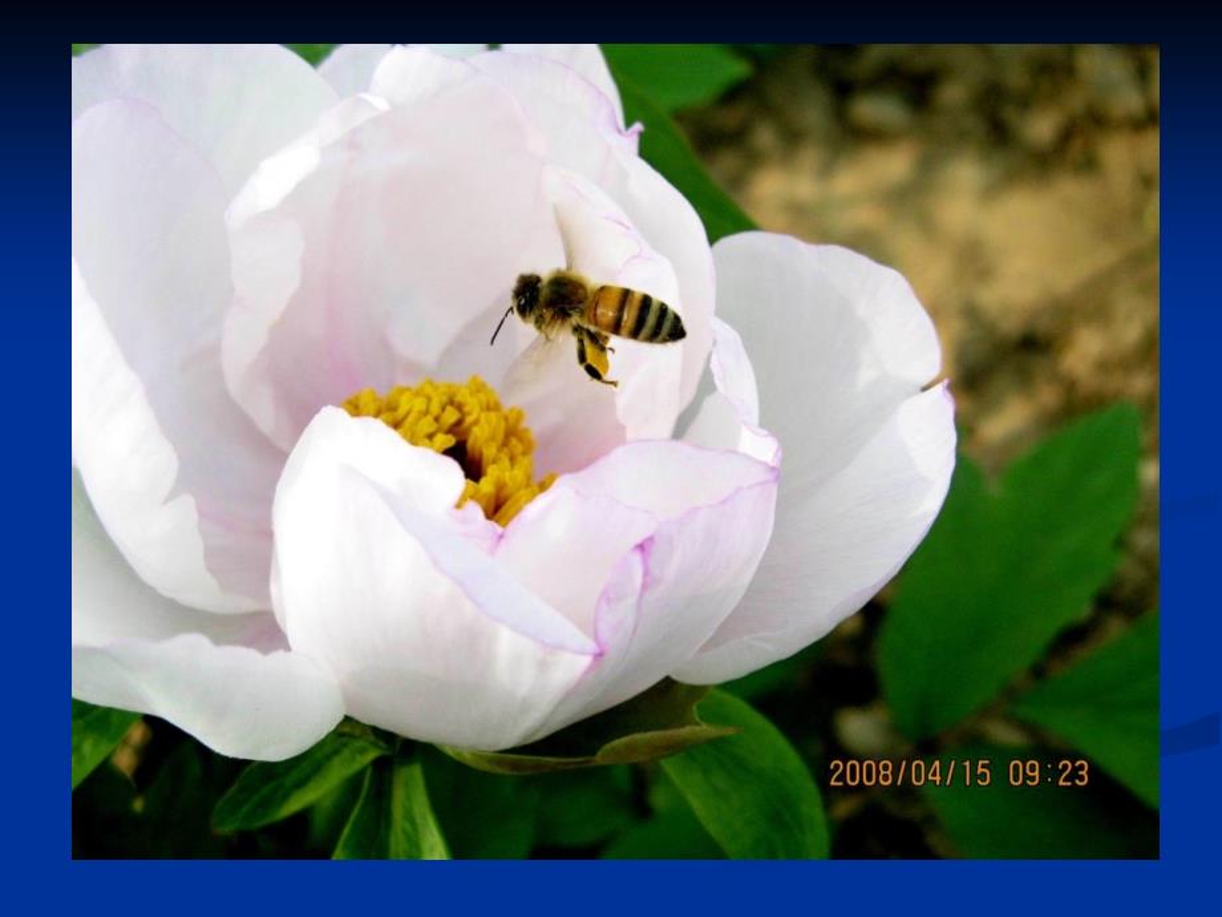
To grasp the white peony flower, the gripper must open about 8 cm.
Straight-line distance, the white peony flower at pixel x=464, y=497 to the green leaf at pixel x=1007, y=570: 9 cm.
